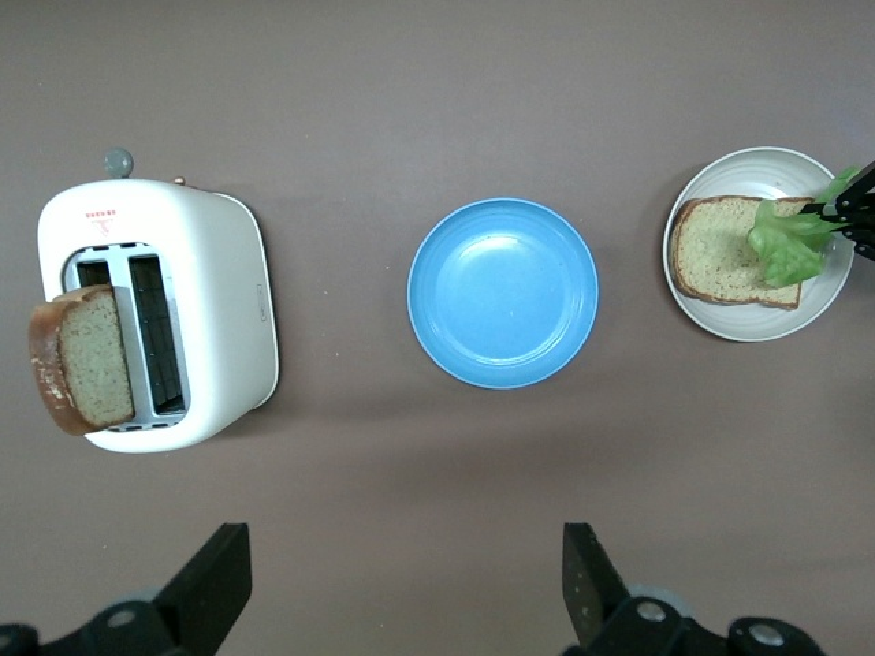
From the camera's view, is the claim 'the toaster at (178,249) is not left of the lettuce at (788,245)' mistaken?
yes
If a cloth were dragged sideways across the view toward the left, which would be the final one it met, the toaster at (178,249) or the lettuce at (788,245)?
the toaster
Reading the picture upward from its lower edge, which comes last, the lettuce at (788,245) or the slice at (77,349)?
the lettuce
